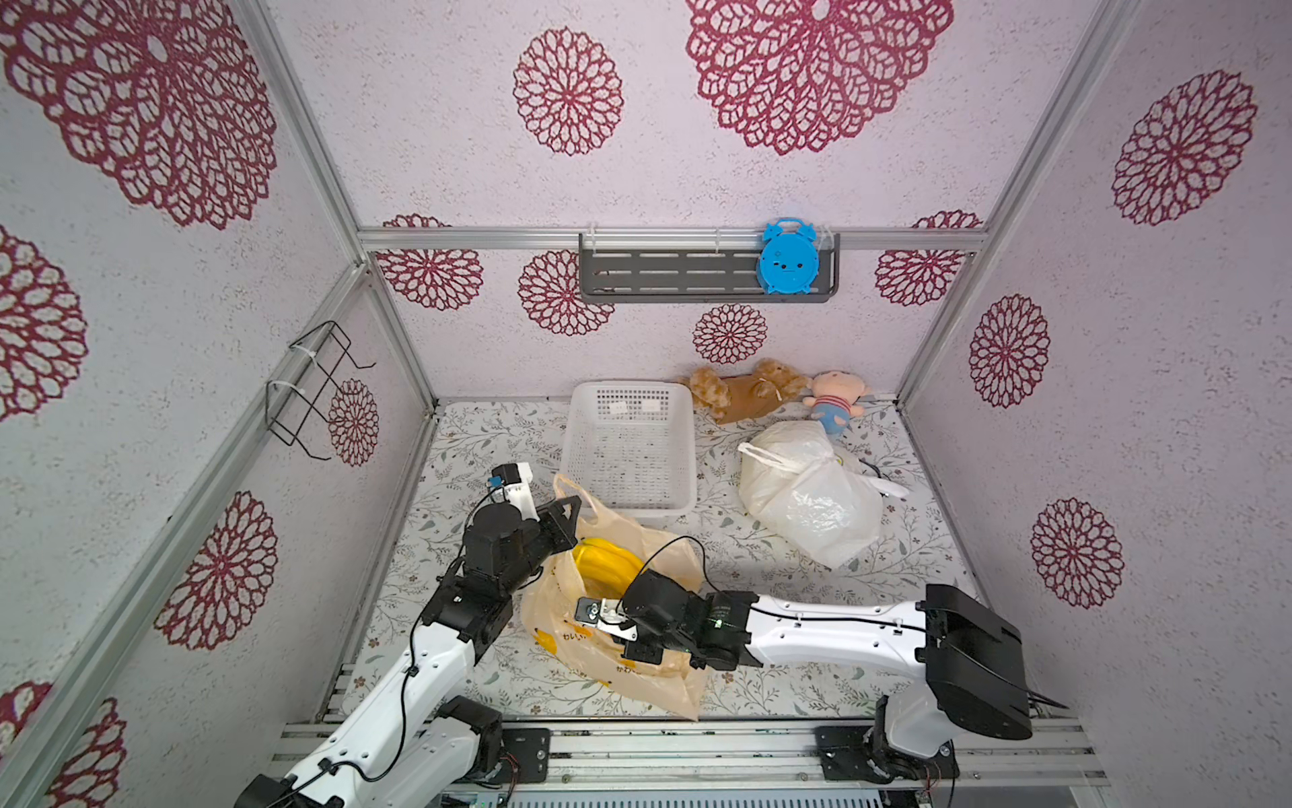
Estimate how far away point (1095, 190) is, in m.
0.75
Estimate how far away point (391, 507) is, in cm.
110.4
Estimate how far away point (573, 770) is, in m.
0.75
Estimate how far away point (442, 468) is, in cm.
110.6
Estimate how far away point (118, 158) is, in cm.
53.5
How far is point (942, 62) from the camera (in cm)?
75.5
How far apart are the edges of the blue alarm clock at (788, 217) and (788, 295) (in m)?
0.16
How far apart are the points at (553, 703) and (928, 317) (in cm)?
108.3
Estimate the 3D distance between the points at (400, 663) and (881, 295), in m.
1.09
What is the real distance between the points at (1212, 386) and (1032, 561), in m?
0.39
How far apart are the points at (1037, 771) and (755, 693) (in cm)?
42.7
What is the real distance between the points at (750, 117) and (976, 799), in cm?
108.6
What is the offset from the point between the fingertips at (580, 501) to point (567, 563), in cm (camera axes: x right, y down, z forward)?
-1.6, 9.3, -2.5
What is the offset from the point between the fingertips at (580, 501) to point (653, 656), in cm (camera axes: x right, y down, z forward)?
11.3, 20.8, -8.5
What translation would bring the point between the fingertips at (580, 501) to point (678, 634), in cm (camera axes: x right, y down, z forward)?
14.1, 13.4, -20.4
